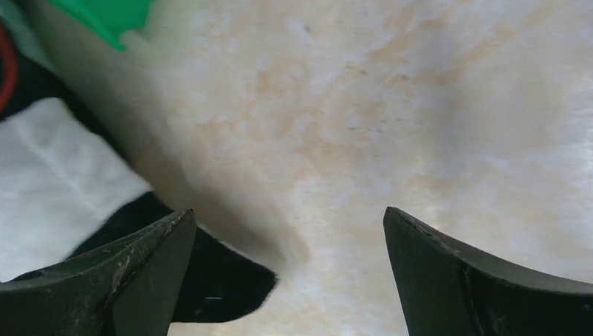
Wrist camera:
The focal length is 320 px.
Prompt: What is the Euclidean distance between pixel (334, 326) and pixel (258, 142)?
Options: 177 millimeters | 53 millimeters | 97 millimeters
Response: 177 millimeters

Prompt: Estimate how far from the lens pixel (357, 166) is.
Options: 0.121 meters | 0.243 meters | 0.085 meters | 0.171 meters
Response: 0.243 meters

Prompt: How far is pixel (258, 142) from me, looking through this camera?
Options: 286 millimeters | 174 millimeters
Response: 286 millimeters

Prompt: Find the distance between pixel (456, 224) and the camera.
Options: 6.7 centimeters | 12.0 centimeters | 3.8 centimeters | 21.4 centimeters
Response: 21.4 centimeters

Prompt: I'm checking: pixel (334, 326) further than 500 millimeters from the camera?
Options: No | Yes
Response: No

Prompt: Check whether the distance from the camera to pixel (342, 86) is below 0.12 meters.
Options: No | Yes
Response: No

